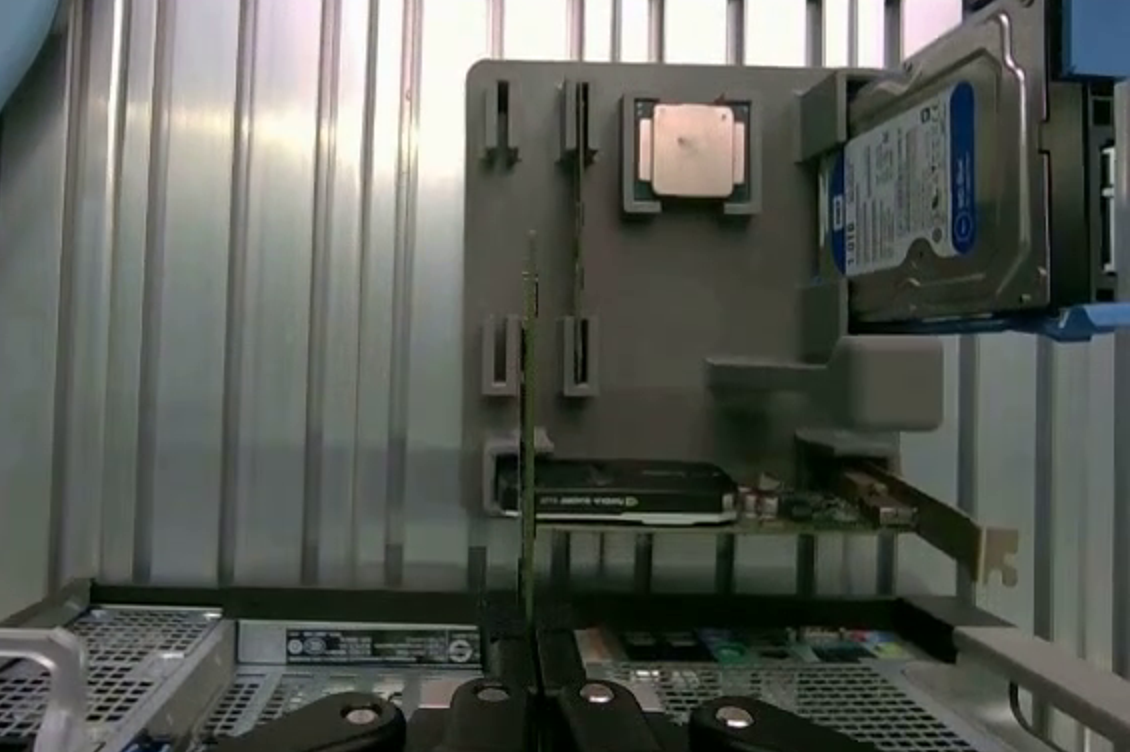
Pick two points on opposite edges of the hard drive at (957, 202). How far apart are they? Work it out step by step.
Real size ≈ 10.1 cm
Endpoints: (943, 37), (968, 316)
Size in the image = √((968 - 943)² + (316 - 37)²) = 280 px
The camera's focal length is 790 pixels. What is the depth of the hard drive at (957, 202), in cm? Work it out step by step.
Distance = focal length · real size / size in the image = 790 · 10.1 / 280 = 28.5 cm
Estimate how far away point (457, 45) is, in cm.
38.2
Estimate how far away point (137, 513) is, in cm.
36.9
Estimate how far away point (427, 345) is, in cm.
37.5
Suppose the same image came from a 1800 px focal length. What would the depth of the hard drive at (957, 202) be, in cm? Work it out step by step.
Distance = focal length · real size / size in the image = 1800 · 10.1 / 280 = 64.9 cm
